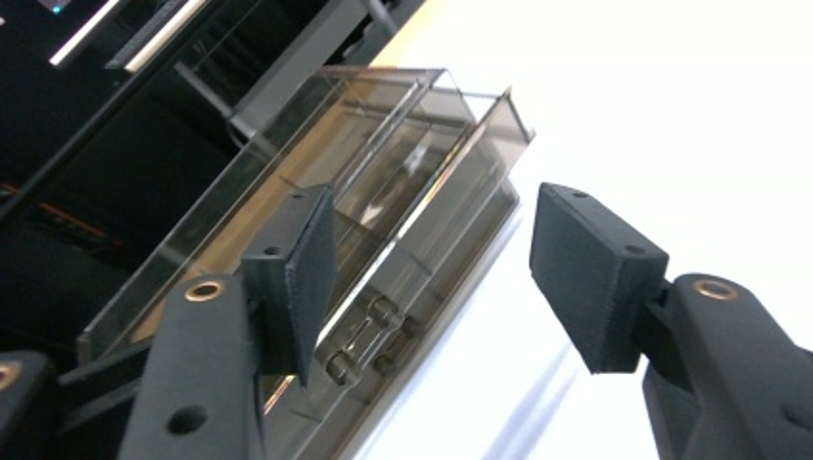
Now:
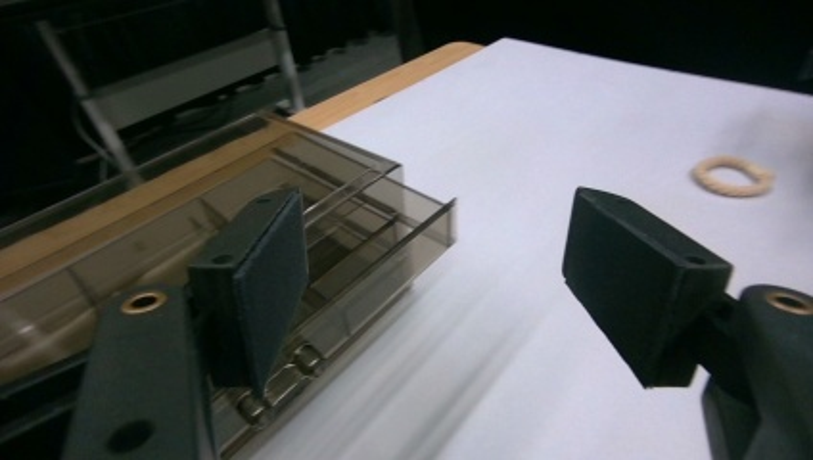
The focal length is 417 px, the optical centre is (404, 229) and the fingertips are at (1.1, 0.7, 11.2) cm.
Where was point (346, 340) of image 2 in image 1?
[430, 278]
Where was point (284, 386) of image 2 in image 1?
[368, 341]
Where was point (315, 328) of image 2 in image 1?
[383, 276]
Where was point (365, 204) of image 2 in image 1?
[432, 125]
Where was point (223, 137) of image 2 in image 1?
[291, 107]
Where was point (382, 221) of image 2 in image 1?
[454, 137]
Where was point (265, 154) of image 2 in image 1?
[336, 110]
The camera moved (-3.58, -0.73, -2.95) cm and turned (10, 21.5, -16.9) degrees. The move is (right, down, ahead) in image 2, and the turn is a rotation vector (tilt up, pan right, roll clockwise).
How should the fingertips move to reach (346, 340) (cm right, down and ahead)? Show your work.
Same point in image 1: (430, 278)
Lens distortion: small
Without the rotation = (430, 278) rotated by (-10, -21.5, 16.9) degrees = (240, 340)
Disparity in x = 240 − 346 = -106 px
Pixels from centre = 240 − 404 = -164 px
Depth = (focal length × move right − pixels from centre × move ahead) ÷ disparity = (417 × (-3.58) − (-164) × (-2.95)) ÷ (-106) = (-1492.86 − 483.8) ÷ (-106) = -1976.66 ÷ (-106) = 18.6 cm
Right of the camera = (x − centre x) × depth ÷ focal length = (346 − 404) × 18.6 ÷ 417 = -2.6 cm
Down from the camera = (y − centre y) × depth ÷ focal length = (340 − 229) × 18.6 ÷ 417 = 5.0 cm
From the fingertips = (right, down, depth) − fingertips = (-2.6, 5.0, 18.6) − (1.1, 0.7, 11.2) = (-3.7, 4.3, 7.4) cm
Between the fingers? no
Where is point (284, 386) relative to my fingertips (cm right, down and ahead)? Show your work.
Same point in image 1: (368, 341)
Lens distortion: small
Without the rotation = (368, 341) rotated by (-10, -21.5, 16.9) degrees = (138, 400)
Disparity in x = 138 − 284 = -146 px
Pixels from centre = 138 − 404 = -266 px
Depth = (focal length × move right − pixels from centre × move ahead) ÷ disparity = (417 × (-3.58) − (-266) × (-2.95)) ÷ (-146) = (-1492.86 − 784.7) ÷ (-146) = -2277.56 ÷ (-146) = 15.6 cm
Right of the camera = (x − centre x) × depth ÷ focal length = (284 − 404) × 15.6 ÷ 417 = -4.5 cm
Down from the camera = (y − centre y) × depth ÷ focal length = (386 − 229) × 15.6 ÷ 417 = 5.9 cm
From the fingertips = (right, down, depth) − fingertips = (-4.5, 5.9, 15.6) − (1.1, 0.7, 11.2) = (-5.6, 5.2, 4.4) cm
Between the fingers? no
